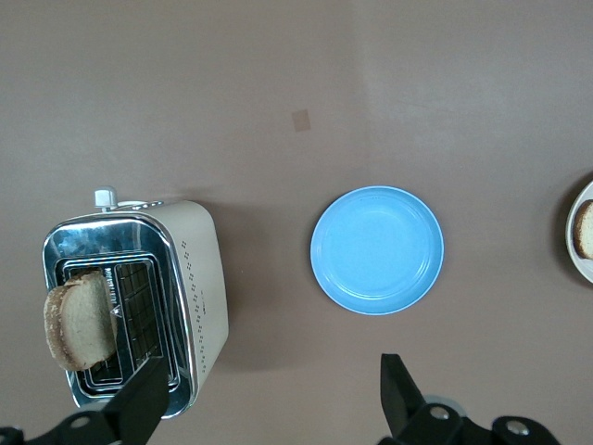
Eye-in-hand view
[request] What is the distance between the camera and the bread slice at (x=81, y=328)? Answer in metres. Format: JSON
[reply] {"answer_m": 0.38}
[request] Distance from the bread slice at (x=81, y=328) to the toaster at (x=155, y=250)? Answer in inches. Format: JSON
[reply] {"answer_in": 4}
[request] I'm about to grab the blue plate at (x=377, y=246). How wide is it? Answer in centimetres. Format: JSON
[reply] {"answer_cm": 20}
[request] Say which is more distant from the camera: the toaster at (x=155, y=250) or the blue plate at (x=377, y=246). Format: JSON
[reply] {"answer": "blue plate"}
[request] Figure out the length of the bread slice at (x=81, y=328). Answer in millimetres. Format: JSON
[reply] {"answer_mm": 96}
